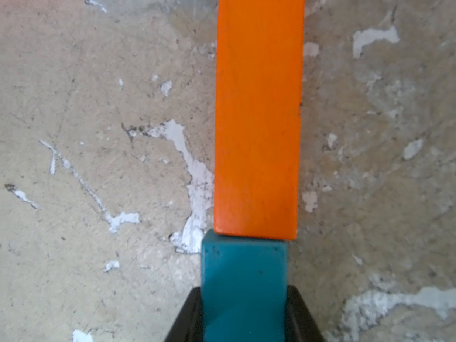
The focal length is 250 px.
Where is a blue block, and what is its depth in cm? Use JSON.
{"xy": [244, 264], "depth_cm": 8.4}
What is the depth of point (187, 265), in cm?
10.5
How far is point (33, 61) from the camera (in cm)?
11.4
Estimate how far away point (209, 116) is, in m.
0.101
